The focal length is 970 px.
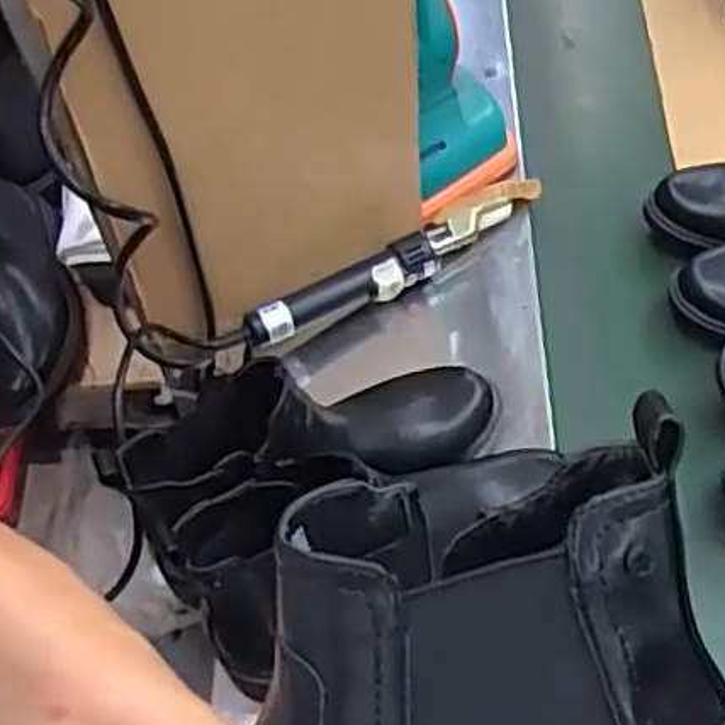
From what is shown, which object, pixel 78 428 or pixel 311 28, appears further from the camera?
pixel 78 428

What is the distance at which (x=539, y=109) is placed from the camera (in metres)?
1.010

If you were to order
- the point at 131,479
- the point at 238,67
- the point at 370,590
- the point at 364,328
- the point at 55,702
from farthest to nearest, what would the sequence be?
the point at 238,67, the point at 364,328, the point at 131,479, the point at 55,702, the point at 370,590

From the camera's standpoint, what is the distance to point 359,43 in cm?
85.3

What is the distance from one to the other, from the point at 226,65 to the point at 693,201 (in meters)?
0.451

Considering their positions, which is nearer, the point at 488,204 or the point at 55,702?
the point at 55,702

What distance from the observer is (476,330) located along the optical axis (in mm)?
1057

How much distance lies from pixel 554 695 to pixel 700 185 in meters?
0.639

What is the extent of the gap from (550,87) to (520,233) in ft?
0.860

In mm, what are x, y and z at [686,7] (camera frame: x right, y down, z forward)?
(365, -399, 1044)

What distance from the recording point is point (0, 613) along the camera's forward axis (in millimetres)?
387

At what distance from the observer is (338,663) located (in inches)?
10.45

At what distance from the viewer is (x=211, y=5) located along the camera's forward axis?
0.857 meters

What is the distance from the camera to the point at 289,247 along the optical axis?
95.9 cm

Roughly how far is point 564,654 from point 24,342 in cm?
67.2

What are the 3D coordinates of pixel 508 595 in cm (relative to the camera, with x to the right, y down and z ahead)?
(3.8, 6.0, 25.8)

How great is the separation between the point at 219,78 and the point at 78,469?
42.8cm

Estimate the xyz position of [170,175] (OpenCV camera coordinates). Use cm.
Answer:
(-13.0, -12.8, 65.2)

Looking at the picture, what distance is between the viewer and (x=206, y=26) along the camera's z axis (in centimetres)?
88.2

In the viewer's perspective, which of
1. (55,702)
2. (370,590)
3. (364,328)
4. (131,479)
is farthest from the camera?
(364,328)

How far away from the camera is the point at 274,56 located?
88.2 centimetres

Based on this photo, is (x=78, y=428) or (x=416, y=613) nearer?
(x=416, y=613)

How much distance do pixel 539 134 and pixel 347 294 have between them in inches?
14.61
